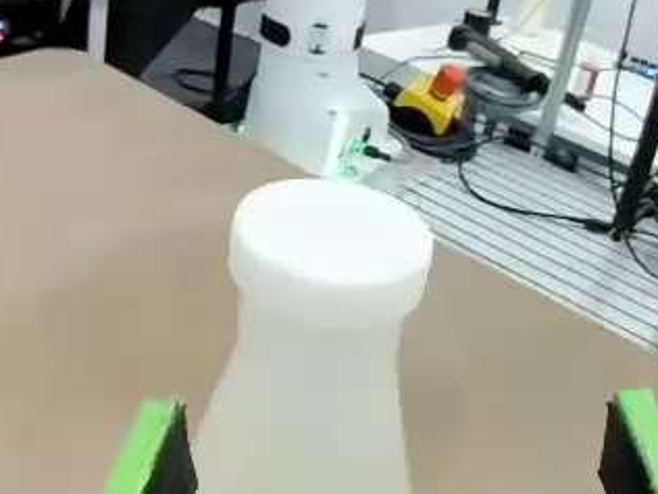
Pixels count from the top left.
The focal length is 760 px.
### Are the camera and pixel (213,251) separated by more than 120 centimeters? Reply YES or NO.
NO.

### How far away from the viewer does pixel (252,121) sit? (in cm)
Close to 85.5 centimeters.

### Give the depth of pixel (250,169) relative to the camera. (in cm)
It's about 59.2 centimeters away.

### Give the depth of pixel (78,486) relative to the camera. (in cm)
About 30.9 centimeters from the camera.

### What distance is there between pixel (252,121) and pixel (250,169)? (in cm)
Looks like 27.7 centimeters.

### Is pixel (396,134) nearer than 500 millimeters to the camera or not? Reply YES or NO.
NO.

